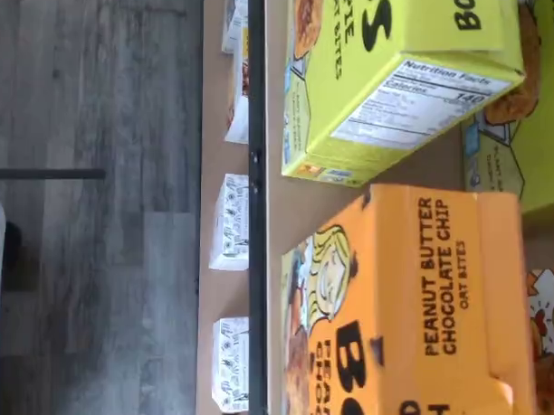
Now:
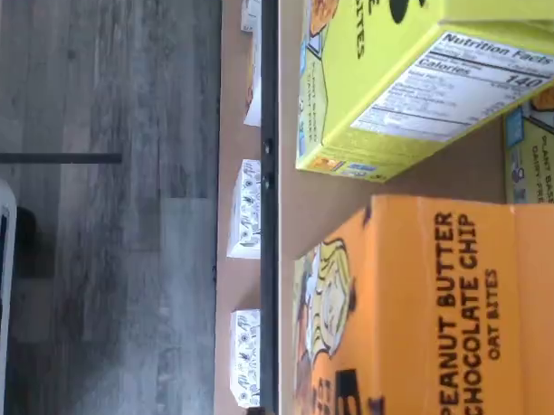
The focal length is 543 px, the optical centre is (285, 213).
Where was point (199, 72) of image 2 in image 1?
[181, 91]
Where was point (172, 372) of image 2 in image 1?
[154, 383]
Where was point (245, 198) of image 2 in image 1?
[228, 210]
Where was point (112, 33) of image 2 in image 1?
[96, 54]
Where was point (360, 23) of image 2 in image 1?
[338, 51]
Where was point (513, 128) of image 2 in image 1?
[470, 140]
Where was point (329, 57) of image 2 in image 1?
[312, 78]
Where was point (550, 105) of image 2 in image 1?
[501, 120]
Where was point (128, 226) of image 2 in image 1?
[111, 240]
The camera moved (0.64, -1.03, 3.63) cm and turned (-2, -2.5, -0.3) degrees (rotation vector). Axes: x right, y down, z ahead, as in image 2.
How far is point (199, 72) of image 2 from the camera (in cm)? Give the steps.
In image 1: (181, 91)
Lens distortion: small
Corrected for the turn = (181, 91) rotated by (2, 2.5, 0.3) degrees = (205, 71)
Parallax in x = 205 - 199 = 6 px, too small to triangulate
Estimated depth ≈ 104.8 cm
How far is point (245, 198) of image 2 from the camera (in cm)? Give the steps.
In image 1: (228, 210)
Lens distortion: small
Corrected for the turn = (228, 210) rotated by (2, 2.5, 0.3) degrees = (252, 191)
Parallax in x = 252 - 245 = 7 px, too small to triangulate
Estimated depth ≈ 74.6 cm
